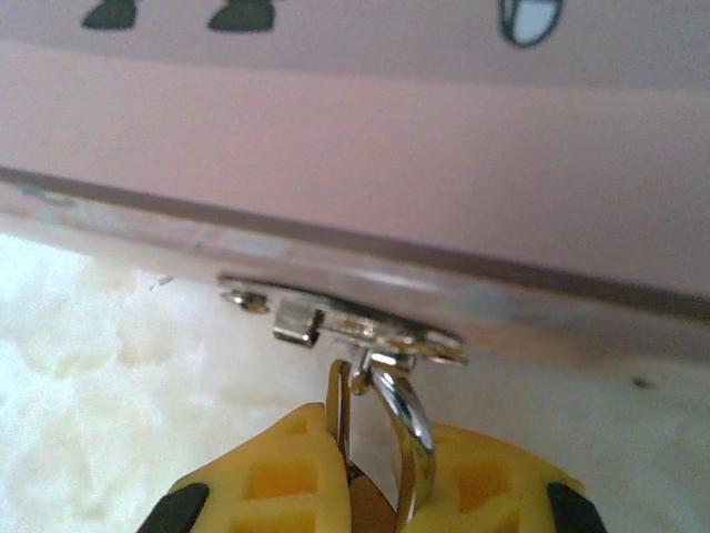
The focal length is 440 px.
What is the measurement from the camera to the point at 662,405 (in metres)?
0.10

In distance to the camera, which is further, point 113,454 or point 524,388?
point 113,454

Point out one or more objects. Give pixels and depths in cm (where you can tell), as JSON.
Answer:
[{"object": "padlock", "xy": [408, 428], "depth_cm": 6.5}, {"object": "hasp", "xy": [344, 324]}, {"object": "pink box", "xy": [333, 144]}]

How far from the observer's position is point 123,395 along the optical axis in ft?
0.43

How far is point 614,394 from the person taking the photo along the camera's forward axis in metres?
0.10

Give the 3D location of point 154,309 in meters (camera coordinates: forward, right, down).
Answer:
(0.135, -0.062, 0.012)

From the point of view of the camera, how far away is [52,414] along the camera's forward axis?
0.14 meters

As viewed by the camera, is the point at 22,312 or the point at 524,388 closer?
the point at 524,388

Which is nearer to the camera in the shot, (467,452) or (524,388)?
(467,452)

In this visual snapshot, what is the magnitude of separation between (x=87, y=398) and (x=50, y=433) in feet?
0.05

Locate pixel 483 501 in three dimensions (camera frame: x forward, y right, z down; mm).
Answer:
(60, 18, 32)

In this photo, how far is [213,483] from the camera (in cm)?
6.4

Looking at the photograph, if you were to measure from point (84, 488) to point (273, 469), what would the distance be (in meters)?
0.09

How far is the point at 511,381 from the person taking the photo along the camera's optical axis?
0.11 meters

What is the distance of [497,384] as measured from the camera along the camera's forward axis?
0.11 meters

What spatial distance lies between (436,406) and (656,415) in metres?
0.05

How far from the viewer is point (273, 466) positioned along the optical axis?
0.232ft

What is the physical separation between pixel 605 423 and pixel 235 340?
98mm
